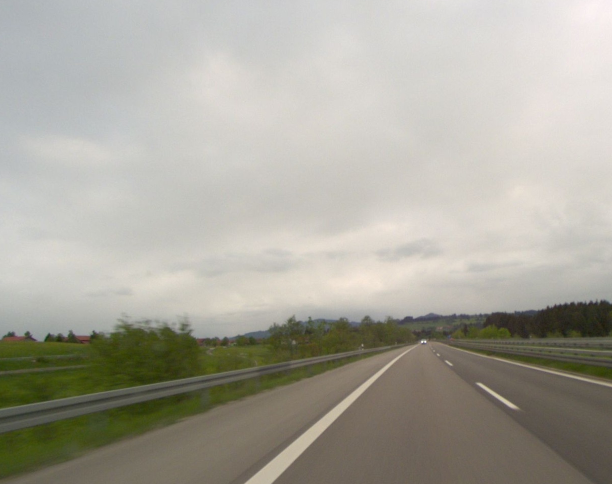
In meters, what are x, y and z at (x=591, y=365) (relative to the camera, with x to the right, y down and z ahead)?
(11.00, 4.53, 15.60)

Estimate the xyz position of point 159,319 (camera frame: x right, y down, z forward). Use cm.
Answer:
(-745, 419, 2608)

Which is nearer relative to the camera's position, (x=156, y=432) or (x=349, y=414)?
(x=156, y=432)

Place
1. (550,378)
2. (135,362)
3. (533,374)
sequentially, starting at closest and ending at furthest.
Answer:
1. (550,378)
2. (533,374)
3. (135,362)

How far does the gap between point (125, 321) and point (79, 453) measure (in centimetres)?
1953

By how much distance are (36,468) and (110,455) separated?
94cm

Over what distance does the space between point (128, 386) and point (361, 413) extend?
49.4ft

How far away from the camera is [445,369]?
72.5ft

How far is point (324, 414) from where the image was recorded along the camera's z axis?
1015cm

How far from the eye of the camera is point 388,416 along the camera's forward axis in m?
9.44

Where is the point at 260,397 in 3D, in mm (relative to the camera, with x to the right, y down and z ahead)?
(-1478, 4906, 14765)

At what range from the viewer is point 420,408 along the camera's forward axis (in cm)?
1015

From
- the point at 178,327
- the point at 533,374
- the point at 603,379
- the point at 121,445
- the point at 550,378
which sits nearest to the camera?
the point at 121,445

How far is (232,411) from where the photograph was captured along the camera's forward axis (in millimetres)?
11715

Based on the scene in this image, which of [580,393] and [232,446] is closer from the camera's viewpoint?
[232,446]

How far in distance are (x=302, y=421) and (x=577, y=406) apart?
6.44m

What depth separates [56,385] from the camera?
82.0 feet

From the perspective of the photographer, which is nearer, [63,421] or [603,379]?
[63,421]

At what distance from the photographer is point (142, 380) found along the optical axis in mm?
25127

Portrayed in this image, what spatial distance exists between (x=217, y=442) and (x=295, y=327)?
52.6m

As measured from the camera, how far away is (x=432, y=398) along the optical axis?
38.5ft

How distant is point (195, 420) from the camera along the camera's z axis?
421 inches

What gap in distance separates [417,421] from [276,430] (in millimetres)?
2765
